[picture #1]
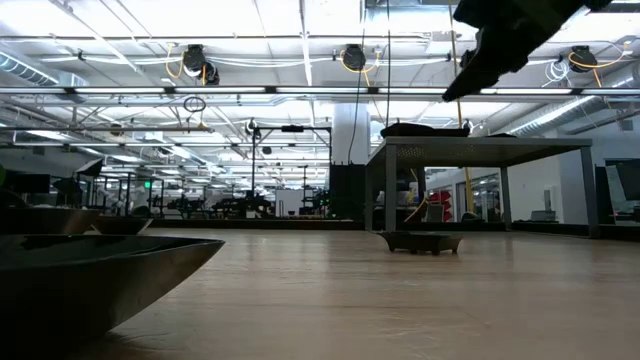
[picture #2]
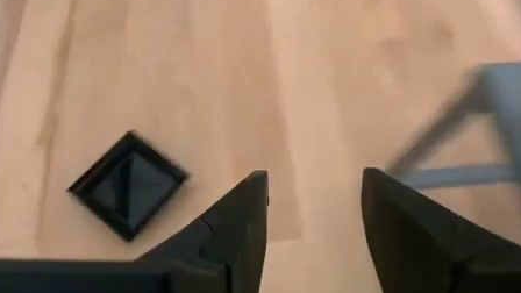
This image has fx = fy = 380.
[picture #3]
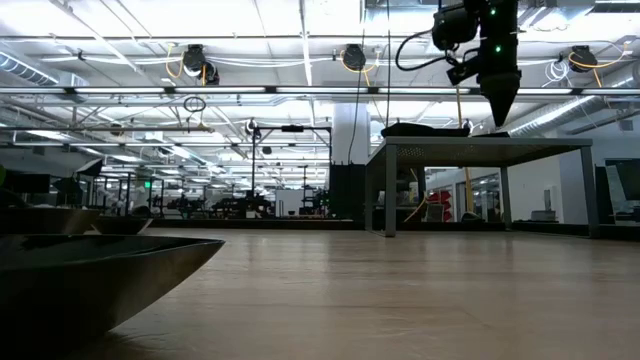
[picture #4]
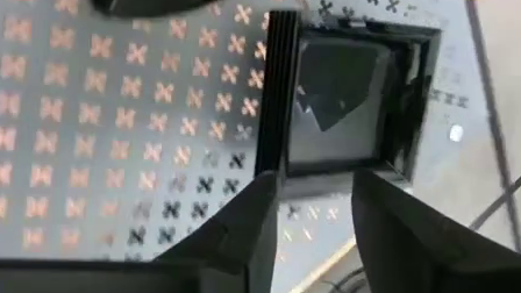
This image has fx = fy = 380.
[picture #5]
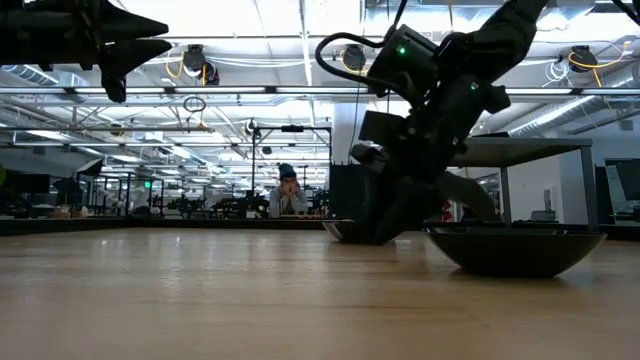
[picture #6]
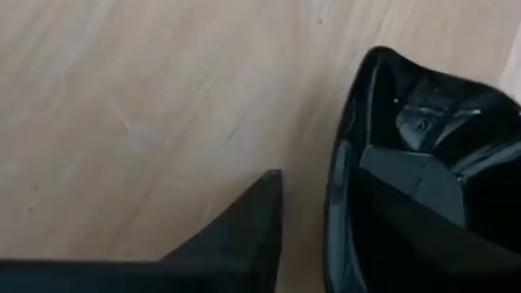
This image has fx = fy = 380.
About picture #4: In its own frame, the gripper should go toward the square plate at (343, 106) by 0.7 inches to the right and 0.3 inches up.
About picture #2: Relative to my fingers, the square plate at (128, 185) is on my left.
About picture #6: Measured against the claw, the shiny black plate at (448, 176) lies right.
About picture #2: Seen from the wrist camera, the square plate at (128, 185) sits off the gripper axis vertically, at 3.5 inches down.
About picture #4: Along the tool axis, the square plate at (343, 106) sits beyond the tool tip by 1.9 inches.
